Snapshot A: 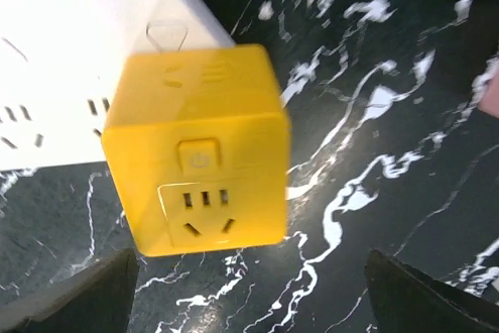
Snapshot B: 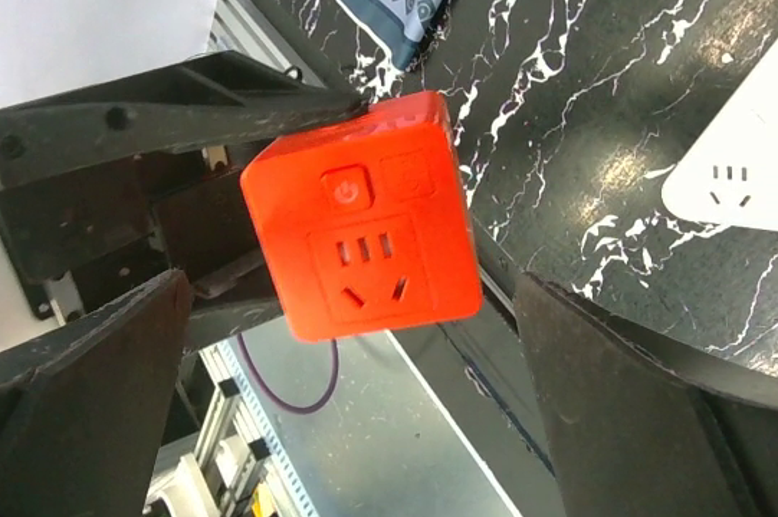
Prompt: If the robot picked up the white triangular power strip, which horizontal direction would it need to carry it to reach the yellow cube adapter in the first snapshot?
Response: right

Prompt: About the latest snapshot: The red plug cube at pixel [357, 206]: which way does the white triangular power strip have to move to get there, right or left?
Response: left

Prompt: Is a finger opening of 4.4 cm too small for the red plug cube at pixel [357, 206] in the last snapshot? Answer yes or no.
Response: Yes

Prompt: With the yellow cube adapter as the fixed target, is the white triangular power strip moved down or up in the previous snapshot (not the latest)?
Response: down

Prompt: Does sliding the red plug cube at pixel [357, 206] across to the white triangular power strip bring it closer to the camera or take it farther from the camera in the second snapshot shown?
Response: farther

